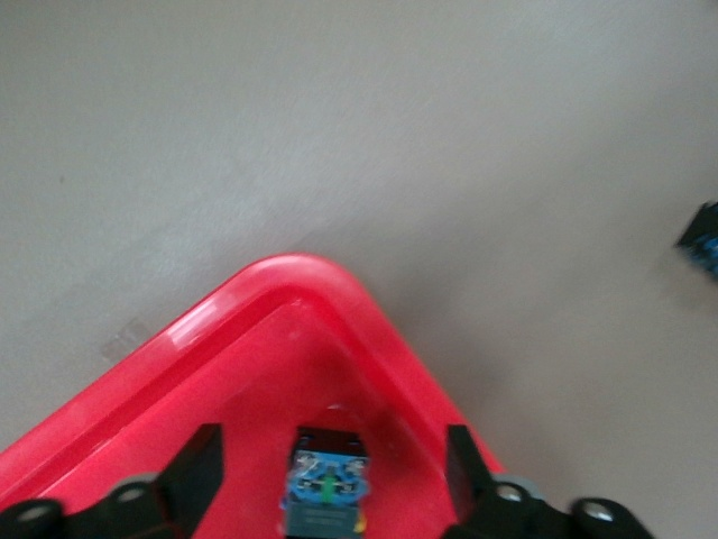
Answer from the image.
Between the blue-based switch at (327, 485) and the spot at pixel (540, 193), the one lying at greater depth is the spot at pixel (540, 193).
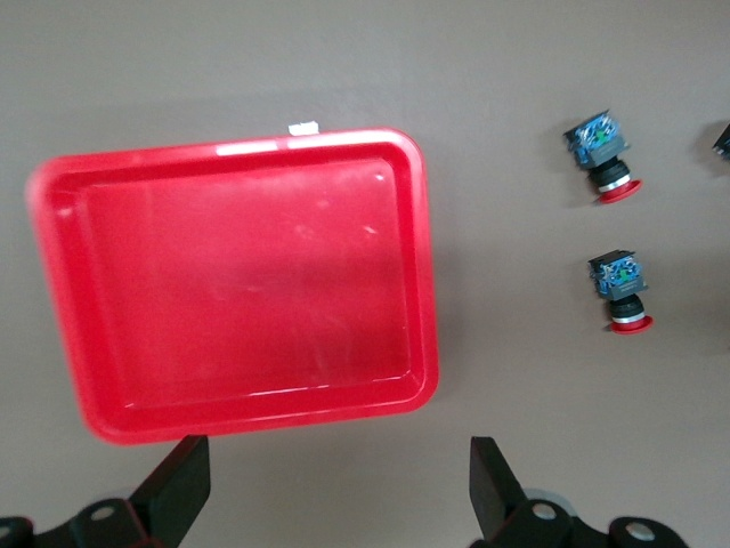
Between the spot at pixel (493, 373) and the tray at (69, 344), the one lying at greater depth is the spot at pixel (493, 373).
